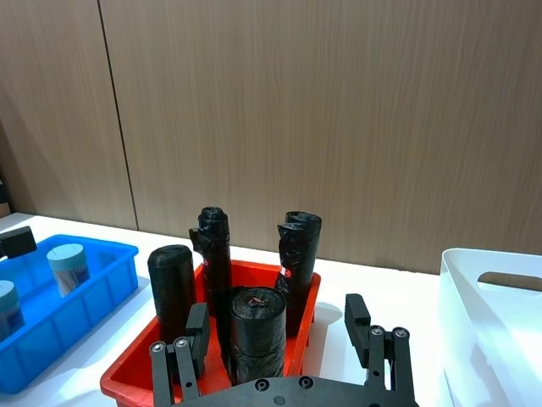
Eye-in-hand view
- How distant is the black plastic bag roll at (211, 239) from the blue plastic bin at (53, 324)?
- Roughly 0.216 m
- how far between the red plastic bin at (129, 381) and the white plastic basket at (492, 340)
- Roughly 0.450 m
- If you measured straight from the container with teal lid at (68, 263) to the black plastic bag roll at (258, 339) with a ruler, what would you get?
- Roughly 0.370 m
